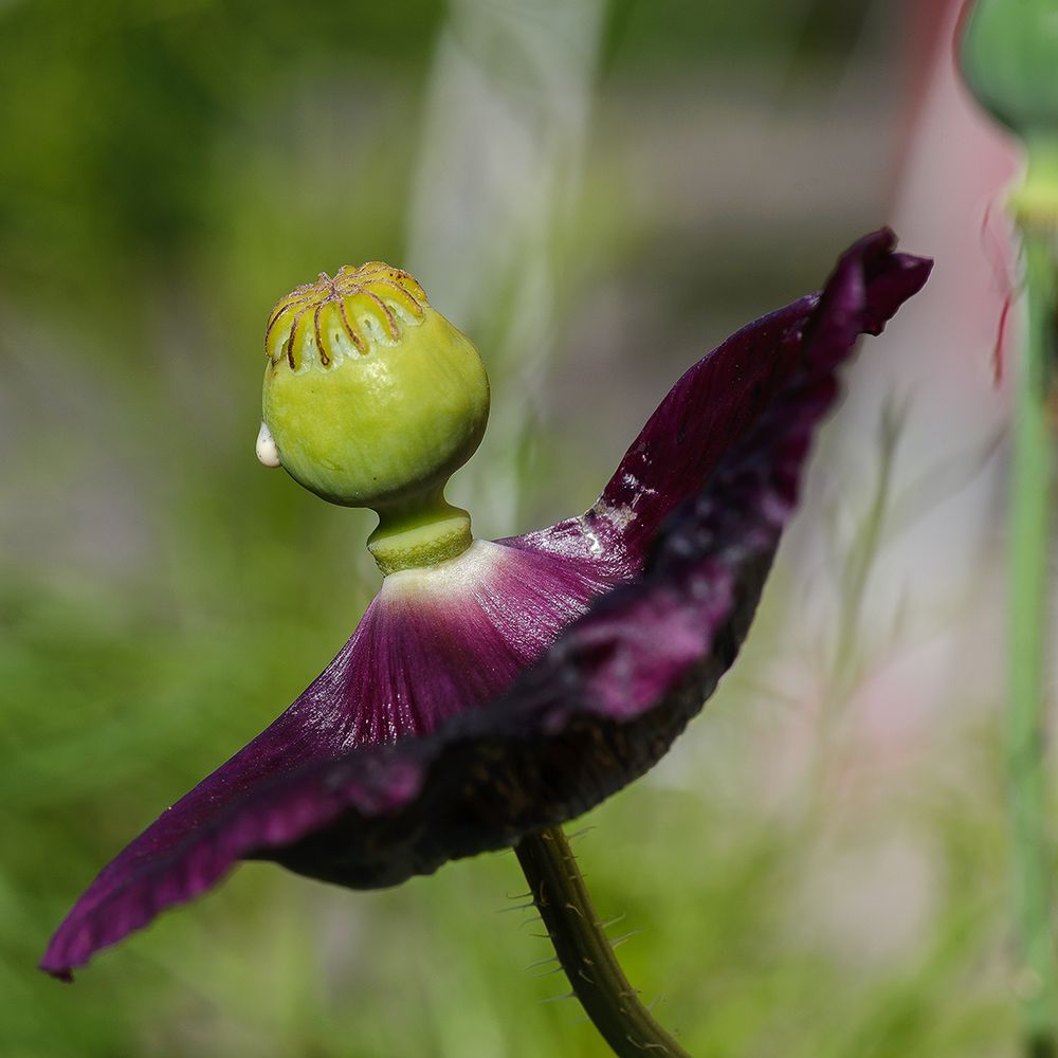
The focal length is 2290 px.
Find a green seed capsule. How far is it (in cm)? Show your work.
Location: (374, 405)
Endpoints: (325, 274), (433, 560)
Size in the image = sqrt((433 - 325)^2 + (560 - 274)^2) = 306 px
True size ≈ 3.0 cm
Depth = focal length * true size / size in the image = 2290 * 3.0 / 306 = 22.5 cm
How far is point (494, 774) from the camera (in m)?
0.198
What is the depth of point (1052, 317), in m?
0.257
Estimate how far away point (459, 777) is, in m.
0.196
